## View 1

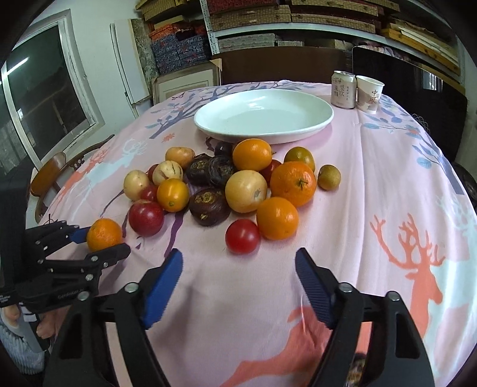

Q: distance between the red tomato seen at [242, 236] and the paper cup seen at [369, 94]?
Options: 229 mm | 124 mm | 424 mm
424 mm
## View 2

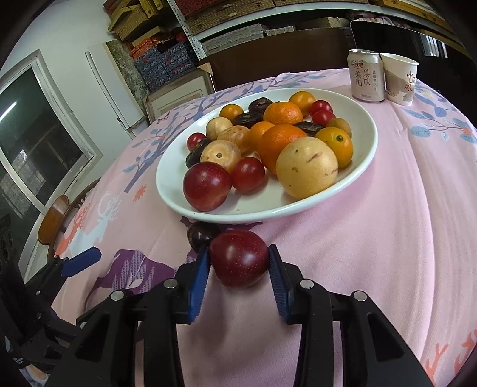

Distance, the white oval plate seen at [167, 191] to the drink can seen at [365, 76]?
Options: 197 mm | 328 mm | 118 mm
328 mm
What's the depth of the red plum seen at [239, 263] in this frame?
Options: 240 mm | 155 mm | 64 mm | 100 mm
100 mm
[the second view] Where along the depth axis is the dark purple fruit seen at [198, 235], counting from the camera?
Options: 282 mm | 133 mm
133 mm
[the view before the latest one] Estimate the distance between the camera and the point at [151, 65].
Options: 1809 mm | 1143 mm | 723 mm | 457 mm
1143 mm
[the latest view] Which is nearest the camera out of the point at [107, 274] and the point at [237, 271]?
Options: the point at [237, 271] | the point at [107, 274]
the point at [237, 271]
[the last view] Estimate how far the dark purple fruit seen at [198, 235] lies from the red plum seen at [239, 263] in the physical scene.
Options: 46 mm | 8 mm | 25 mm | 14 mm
46 mm
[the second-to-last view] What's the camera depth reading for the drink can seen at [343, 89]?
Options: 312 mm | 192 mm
312 mm
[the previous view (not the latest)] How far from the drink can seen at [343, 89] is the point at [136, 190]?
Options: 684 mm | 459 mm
459 mm
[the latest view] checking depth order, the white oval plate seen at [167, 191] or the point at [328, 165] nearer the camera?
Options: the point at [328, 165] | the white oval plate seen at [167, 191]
the point at [328, 165]
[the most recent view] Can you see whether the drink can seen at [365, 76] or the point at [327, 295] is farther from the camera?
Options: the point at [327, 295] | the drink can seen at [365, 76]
the drink can seen at [365, 76]
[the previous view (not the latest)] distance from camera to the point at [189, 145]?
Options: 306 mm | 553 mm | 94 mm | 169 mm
306 mm
